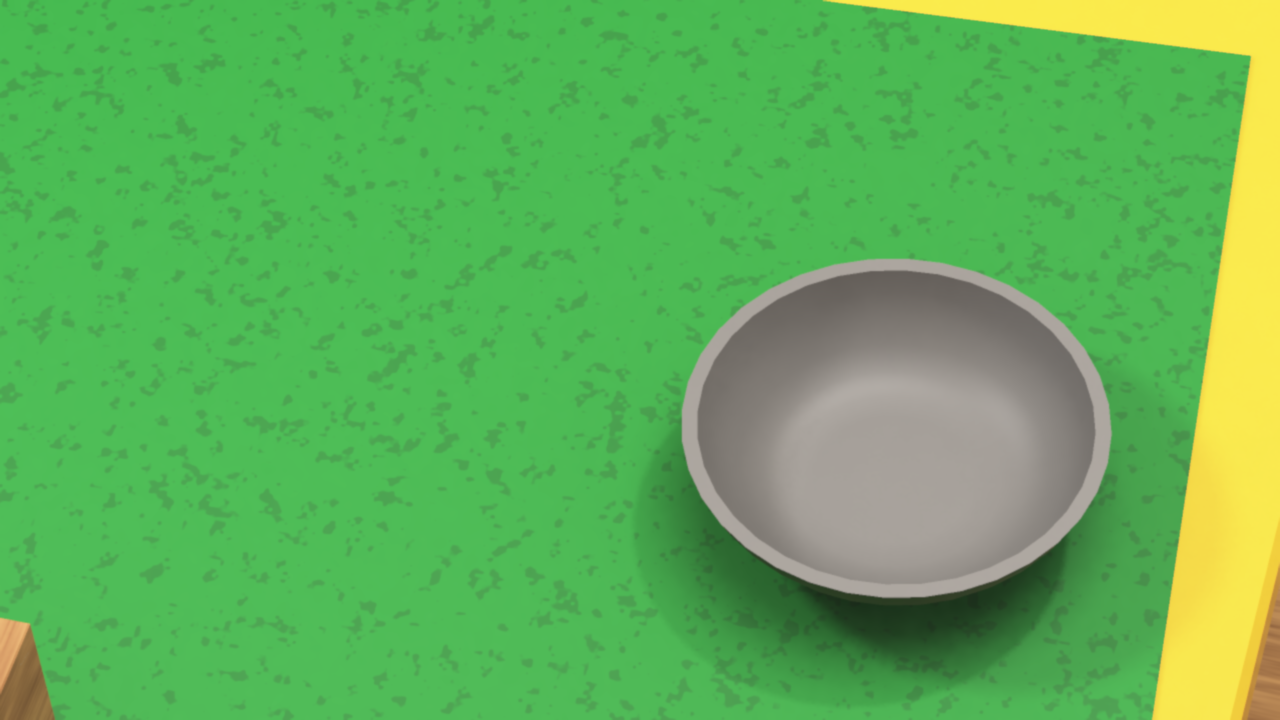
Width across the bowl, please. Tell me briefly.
Maybe 81 millimetres.
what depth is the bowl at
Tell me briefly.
About 766 millimetres from the camera.
